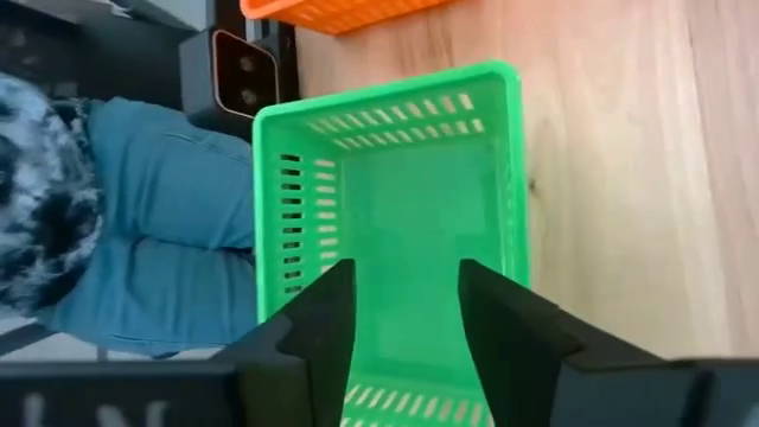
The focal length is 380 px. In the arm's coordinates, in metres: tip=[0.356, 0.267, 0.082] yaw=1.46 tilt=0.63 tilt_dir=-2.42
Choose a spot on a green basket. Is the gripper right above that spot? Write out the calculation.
Green basket: pixel (397, 189)
Spot straight below the gripper: (488, 260)
Error right in the picture ~ -0.048 m
Error up in the picture ~ 0.037 m
Picture right, in the arm's axes = (cos(yaw), sin(yaw)) = (cos(1.46), sin(1.46)) = (0.111, 0.994)
Picture up, in the arm's axes = (-sin(yaw), cos(yaw)) = (-0.994, 0.111)
Move = error right * picture right + error up * picture up = -0.048 * (0.111, 0.994) + 0.037 * (-0.994, 0.111) = (-0.042, -0.044) m
Target = tip + move = (0.356, 0.267) + (-0.042, -0.044) = (0.314, 0.223) m
Length of the move = sqrt((-0.042)**2 + (-0.044)**2) = 0.061 m
Lined up (within 0.02 m)? 0.061 >= 0.02, so no
